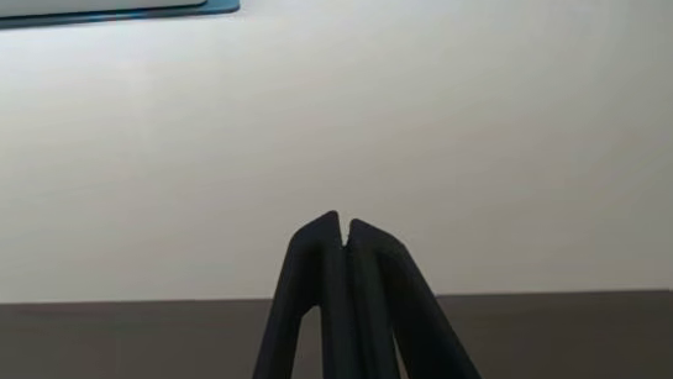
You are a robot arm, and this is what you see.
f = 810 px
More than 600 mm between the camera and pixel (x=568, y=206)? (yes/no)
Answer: no
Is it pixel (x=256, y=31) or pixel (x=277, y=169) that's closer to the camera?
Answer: Closer: pixel (x=277, y=169)
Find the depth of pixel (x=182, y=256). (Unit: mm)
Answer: About 393 mm from the camera.
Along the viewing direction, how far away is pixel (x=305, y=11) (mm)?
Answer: Depth: 607 mm.
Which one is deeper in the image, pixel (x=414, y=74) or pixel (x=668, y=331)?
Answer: Pixel (x=414, y=74) is the farther one.
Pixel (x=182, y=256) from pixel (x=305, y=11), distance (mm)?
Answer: I'd say 273 mm.
